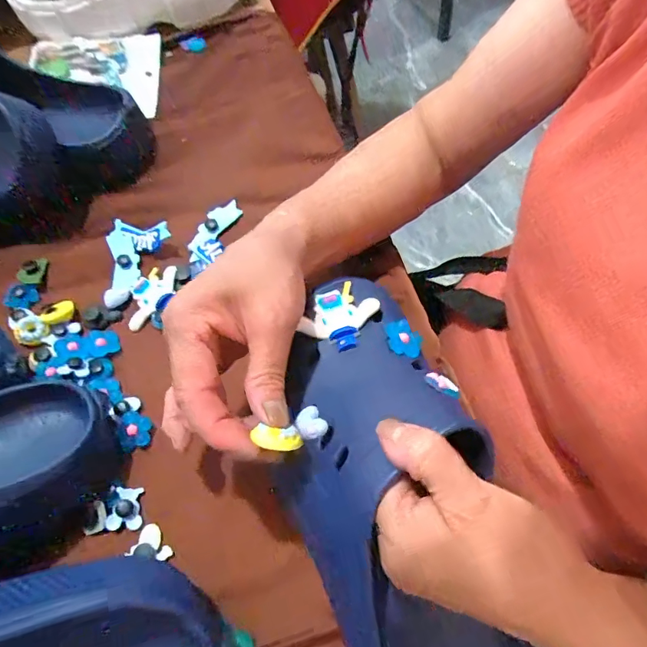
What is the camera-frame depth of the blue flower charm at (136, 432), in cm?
31.0
